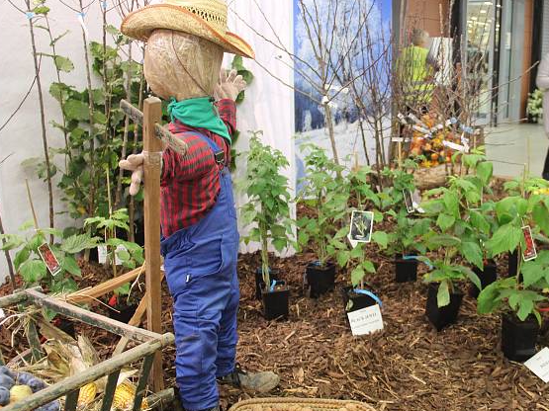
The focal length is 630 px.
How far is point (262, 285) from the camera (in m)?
3.434
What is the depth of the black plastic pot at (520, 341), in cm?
299.4
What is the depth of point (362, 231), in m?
3.131
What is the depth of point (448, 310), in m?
3.275
